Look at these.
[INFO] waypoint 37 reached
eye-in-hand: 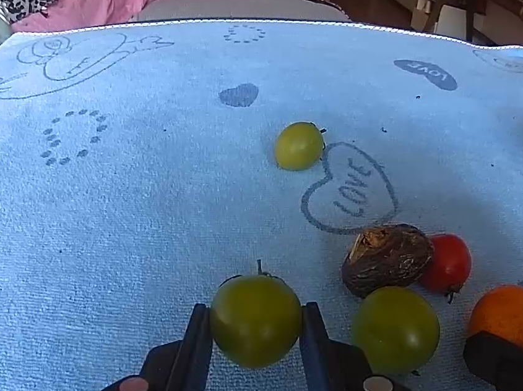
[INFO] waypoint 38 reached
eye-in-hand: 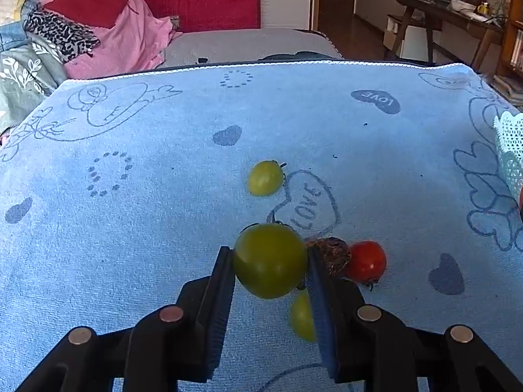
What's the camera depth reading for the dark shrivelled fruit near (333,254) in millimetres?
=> Maybe 175 millimetres.
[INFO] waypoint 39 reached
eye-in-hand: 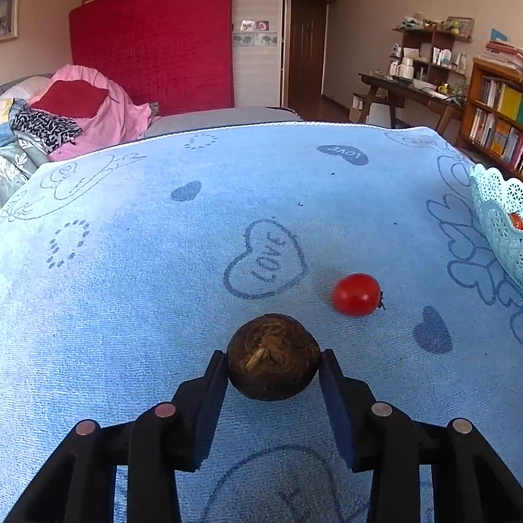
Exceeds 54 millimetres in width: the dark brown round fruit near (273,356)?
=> nope
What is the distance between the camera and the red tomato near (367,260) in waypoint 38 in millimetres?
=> I'd estimate 184 millimetres.
